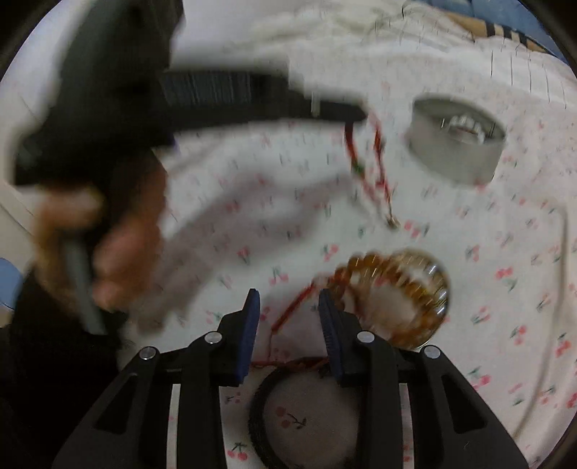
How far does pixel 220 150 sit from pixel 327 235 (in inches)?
9.32

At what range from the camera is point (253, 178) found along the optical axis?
9.32 inches

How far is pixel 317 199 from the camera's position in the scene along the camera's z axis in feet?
0.62

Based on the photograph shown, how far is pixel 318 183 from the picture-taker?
0.645ft

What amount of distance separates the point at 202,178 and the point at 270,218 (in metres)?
0.15

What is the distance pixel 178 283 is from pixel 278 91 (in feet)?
0.54

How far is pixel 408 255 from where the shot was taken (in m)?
0.13

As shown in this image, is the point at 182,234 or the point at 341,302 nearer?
the point at 341,302

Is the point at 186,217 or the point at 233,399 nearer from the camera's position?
the point at 233,399

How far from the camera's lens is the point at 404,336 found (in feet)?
0.35

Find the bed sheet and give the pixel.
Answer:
(505, 307)

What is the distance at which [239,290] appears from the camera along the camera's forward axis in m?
0.15

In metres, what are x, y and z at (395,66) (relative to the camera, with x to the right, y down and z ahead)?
(0.207, -0.345, 0.295)

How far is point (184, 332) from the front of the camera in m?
0.14

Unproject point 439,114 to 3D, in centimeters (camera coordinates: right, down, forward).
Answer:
(16.3, -13.8, 17.0)

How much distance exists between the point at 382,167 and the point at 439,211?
66mm

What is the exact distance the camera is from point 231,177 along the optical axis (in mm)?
254

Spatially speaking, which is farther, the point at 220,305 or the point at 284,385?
the point at 220,305
